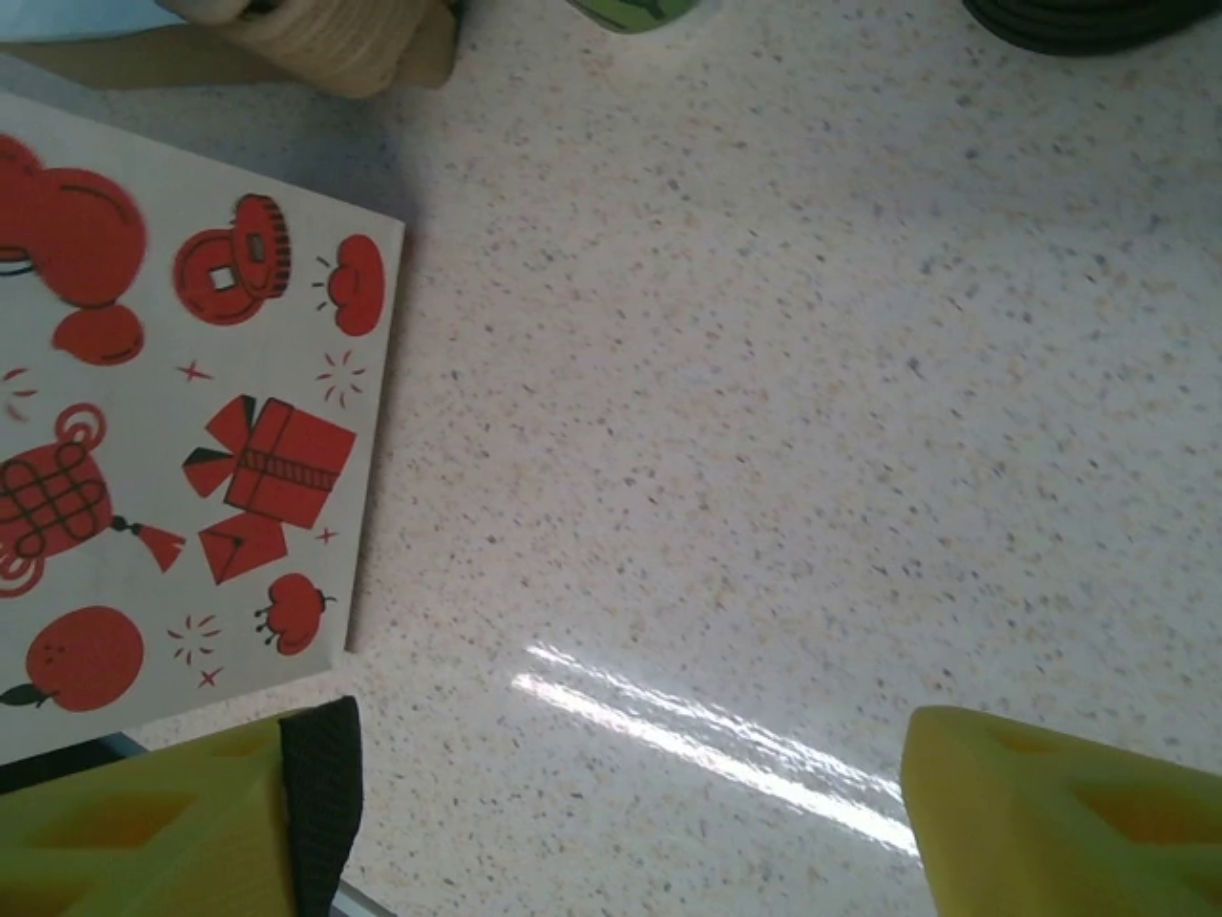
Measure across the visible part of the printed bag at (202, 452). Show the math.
True span ≈ 21.2 cm
Opposite edges: (202, 157), (202, 705)
Span in the image = 705 - 157 = 548 px
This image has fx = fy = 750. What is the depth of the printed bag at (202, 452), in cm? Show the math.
Distance from the camera = focal length · true span / span in the image = 750 · 21.2 / 548 = 29.0 cm
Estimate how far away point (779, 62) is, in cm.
26.2
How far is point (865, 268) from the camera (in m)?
0.25
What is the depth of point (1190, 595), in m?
0.21
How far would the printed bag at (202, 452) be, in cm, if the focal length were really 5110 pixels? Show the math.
Distance from the camera = focal length · true span / span in the image = 5110 · 21.2 / 548 = 197.7 cm
